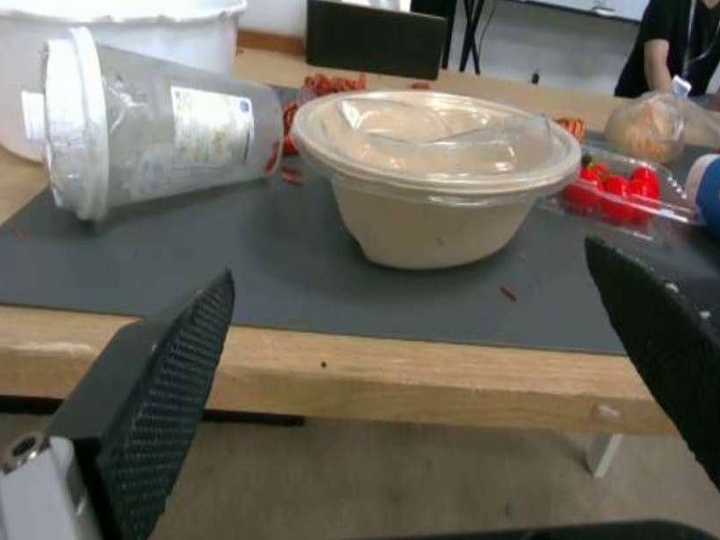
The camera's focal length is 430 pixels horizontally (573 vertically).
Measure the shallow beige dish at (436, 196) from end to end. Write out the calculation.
True size ≈ 13.1 cm
Edge pixels: (436, 93), (436, 268)
Apparent size = 268 - 93 = 175 px
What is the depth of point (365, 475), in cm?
107.8
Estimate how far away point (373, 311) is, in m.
0.26
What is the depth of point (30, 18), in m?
0.27
